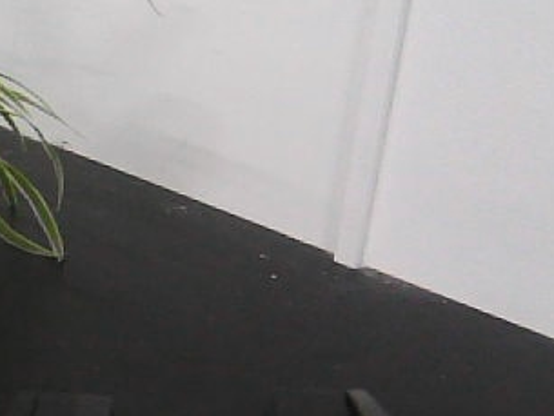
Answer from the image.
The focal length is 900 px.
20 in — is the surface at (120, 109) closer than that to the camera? no
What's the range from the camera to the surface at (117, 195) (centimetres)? That's 98.8 cm.
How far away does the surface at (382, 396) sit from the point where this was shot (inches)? The camera is 27.8 in from the surface at (382, 396).
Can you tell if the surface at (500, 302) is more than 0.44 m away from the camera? yes
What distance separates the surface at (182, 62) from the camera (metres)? About 0.948 m from the camera.
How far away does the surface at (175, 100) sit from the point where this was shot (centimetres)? Close to 97.1 cm.
